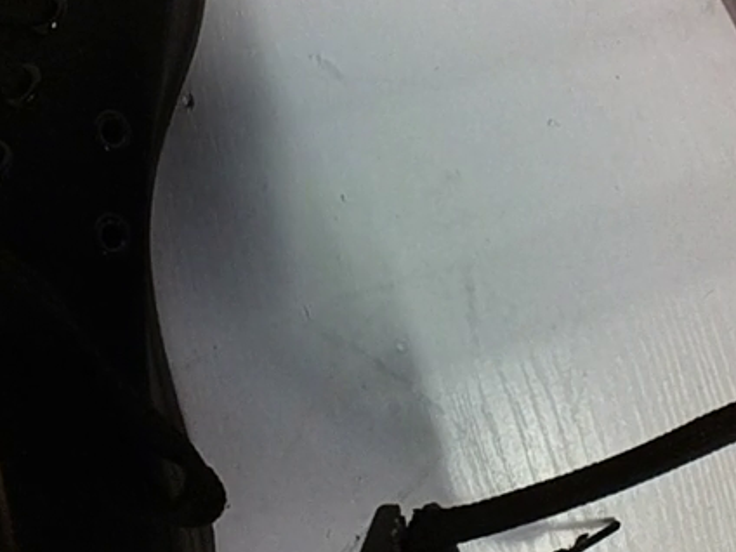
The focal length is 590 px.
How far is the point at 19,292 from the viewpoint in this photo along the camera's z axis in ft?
0.283

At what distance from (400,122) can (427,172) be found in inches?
0.58

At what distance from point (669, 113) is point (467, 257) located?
7.0cm

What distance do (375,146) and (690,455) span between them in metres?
0.117

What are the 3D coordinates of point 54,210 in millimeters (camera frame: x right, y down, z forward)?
(-57, -11, 96)

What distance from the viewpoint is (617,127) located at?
143mm

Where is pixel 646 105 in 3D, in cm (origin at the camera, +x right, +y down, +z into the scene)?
(7.5, -4.6, 14.3)

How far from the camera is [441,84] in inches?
5.68

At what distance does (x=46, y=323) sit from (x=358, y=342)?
0.242 feet

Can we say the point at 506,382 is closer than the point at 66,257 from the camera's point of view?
No

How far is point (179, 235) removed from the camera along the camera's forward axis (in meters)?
0.144

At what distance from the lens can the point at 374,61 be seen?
14.5cm

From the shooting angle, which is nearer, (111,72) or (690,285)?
(111,72)

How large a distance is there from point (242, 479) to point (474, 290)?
0.244 ft

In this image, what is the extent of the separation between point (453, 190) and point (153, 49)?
7.8cm

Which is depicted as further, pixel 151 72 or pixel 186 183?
pixel 186 183

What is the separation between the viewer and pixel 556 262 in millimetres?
141

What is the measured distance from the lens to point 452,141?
0.143 m

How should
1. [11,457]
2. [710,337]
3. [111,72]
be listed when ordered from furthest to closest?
[710,337]
[111,72]
[11,457]

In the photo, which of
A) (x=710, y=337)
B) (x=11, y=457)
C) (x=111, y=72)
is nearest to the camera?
(x=11, y=457)

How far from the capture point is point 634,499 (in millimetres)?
137

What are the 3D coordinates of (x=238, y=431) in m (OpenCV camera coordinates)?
(-0.032, 0.038, 0.141)

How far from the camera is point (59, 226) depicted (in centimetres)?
9.7
